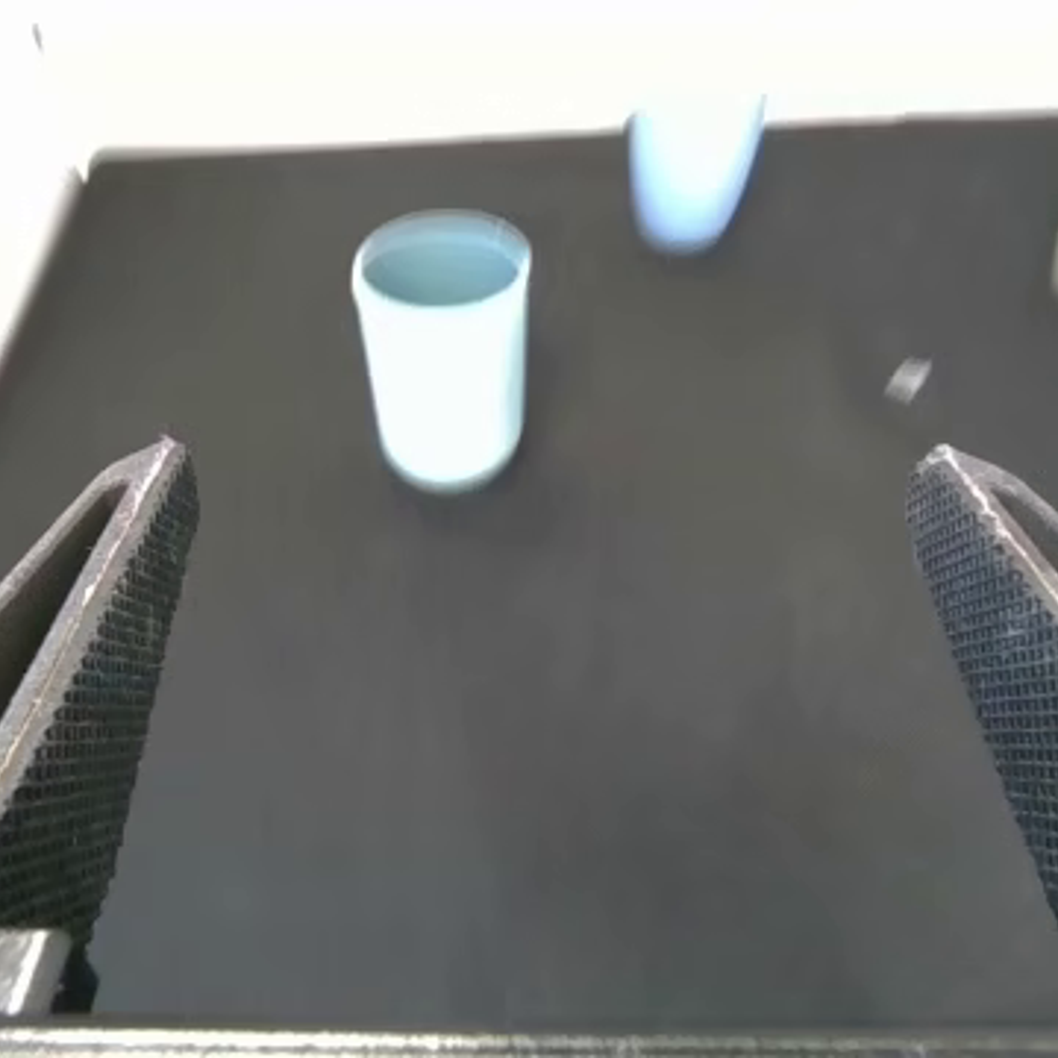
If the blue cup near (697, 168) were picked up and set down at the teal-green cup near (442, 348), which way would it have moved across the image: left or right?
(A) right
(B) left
B
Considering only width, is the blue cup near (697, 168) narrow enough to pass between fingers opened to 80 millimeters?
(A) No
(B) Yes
B
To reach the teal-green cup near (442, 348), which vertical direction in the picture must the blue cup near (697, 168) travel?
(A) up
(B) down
B
